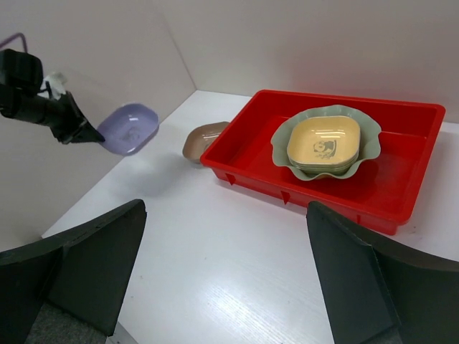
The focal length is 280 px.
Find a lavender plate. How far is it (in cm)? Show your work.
Location: (128, 129)
Edges: (107, 149), (149, 109)
Apparent span = sqrt((149 - 107)^2 + (149 - 109)^2) = 58 px
Actual span: about 14.2 cm
Distance = focal length * actual span / apparent span = 280 * 14.2 / 58 = 68.6 cm
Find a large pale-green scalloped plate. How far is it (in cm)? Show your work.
Location: (370, 129)
Edges: (273, 145), (378, 139)
Apparent span = sqrt((378 - 273)^2 + (145 - 139)^2) = 105 px
Actual span: about 20.9 cm
Distance = focal length * actual span / apparent span = 280 * 20.9 / 105 = 55.7 cm
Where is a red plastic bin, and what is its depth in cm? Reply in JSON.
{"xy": [378, 196], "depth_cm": 53.1}
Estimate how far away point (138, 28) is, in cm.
83.7
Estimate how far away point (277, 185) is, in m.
0.53
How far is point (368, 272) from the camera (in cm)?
8.0
